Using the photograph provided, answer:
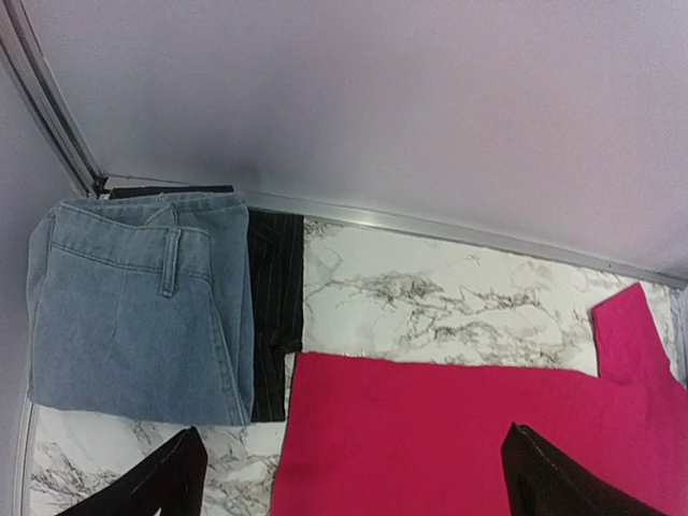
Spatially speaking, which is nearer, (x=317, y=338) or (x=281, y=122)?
(x=281, y=122)

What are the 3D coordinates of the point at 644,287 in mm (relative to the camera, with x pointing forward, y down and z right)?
(481, 38, 503)

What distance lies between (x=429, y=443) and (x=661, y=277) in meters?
0.547

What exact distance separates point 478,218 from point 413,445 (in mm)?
282

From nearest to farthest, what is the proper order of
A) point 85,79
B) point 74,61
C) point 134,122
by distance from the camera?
point 74,61
point 85,79
point 134,122

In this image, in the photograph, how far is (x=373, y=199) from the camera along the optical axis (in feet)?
1.397

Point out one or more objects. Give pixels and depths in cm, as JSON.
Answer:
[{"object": "denim", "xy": [130, 312], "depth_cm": 27.8}]

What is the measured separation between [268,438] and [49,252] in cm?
28.3

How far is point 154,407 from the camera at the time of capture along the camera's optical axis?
0.261m

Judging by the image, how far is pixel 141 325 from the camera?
10.84 inches

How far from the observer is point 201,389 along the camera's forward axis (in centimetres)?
27.2

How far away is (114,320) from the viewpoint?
0.273 meters

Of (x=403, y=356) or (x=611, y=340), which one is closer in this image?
(x=403, y=356)

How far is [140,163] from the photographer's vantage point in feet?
1.278

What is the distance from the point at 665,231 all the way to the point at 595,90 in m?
0.317

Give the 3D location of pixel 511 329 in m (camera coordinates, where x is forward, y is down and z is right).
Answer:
(0.405, 0.078, 0.194)

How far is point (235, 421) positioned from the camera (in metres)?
0.277

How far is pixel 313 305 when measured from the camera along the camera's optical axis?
37.8 cm
